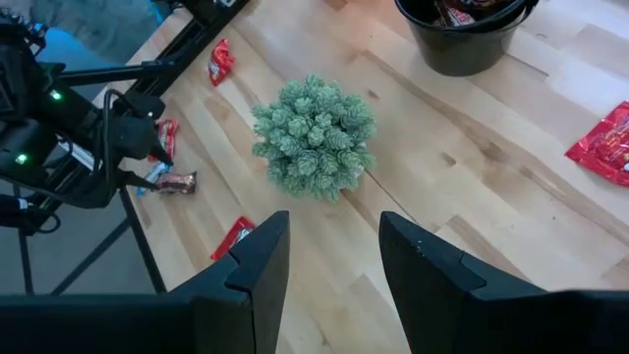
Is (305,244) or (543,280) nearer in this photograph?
(543,280)

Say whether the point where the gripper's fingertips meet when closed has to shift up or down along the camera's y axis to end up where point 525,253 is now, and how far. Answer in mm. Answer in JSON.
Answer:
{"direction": "down", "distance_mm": 63}

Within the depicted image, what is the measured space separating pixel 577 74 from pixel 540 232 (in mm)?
187

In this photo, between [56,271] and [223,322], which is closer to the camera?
[223,322]

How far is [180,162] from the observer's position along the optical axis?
1.930 ft

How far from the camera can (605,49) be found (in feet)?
1.158

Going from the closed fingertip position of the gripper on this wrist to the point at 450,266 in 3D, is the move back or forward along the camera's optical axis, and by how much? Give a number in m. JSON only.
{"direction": "back", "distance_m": 0.042}

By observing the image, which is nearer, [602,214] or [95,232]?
[602,214]

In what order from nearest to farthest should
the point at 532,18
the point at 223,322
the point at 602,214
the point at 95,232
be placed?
the point at 223,322
the point at 602,214
the point at 532,18
the point at 95,232

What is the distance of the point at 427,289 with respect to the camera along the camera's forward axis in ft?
0.238

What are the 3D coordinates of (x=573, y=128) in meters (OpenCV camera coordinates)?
(0.284, -0.051, 0.344)

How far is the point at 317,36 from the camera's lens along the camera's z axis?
21.16 inches

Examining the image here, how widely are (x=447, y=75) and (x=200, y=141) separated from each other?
0.421 m

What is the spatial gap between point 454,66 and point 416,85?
5.7cm

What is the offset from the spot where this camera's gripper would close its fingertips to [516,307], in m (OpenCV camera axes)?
(0.019, 0.001, -0.063)

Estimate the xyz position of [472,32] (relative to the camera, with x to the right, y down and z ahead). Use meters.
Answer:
(0.158, -0.140, 0.314)

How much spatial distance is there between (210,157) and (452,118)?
39.0cm

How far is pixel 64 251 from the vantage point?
1998 mm

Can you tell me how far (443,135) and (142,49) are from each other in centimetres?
71.0

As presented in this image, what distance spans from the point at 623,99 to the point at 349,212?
320 mm

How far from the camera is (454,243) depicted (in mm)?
361

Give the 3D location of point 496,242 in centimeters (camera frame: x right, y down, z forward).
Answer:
(19.9, 7.3, 34.4)

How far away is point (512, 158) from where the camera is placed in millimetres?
361

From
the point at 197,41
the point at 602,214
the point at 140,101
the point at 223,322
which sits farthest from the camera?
the point at 197,41

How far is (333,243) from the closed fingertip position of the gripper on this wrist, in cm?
32.0

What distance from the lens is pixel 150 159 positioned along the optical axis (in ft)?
2.049

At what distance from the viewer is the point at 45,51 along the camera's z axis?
151.5cm
